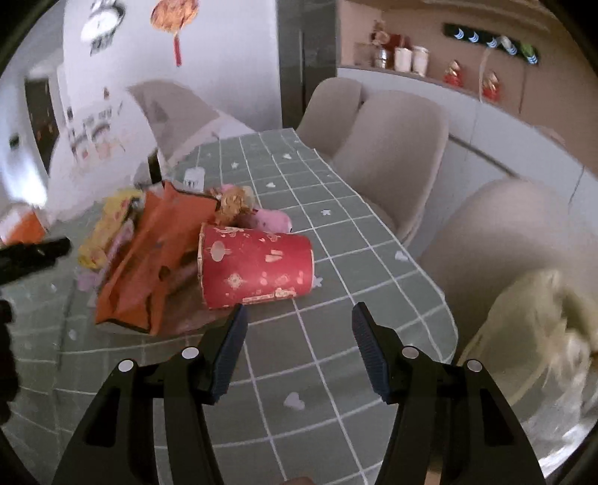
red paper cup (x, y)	(256, 266)
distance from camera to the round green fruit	Round green fruit not visible
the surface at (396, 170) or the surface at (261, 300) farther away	The surface at (396, 170)
